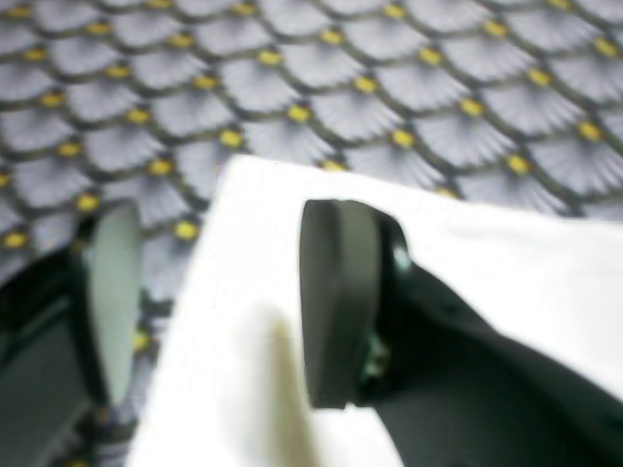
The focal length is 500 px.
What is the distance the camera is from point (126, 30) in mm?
211

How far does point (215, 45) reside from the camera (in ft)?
0.682

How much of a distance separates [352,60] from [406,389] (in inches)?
6.00

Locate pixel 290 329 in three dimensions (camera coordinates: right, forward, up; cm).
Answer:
(-0.7, 15.4, -3.0)

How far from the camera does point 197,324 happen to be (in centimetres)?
15.3

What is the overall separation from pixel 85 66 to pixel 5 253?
0.291 feet

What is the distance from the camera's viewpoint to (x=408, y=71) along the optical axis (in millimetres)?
204

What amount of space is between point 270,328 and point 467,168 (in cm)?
8.9

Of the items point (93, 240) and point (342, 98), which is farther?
point (342, 98)

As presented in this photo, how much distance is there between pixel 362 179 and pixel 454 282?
0.046 meters

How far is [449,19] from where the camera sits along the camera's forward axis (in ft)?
0.712

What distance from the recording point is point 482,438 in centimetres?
7.0

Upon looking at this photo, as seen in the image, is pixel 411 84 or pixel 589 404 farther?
pixel 411 84

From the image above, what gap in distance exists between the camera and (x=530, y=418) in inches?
2.48

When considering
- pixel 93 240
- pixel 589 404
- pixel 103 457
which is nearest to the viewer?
pixel 589 404

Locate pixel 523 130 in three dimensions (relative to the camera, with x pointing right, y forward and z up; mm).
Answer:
(73, 193, 36)

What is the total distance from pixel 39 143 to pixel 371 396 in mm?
162

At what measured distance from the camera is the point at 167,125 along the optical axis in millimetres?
189

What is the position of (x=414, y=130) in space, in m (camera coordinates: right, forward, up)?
(0.036, 0.191, 0.037)

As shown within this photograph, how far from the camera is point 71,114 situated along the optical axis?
0.190m

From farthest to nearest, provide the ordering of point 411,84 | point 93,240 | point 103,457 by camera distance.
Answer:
point 411,84 → point 103,457 → point 93,240

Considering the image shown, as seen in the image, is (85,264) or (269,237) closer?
(85,264)

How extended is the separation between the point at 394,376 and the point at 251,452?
68 millimetres
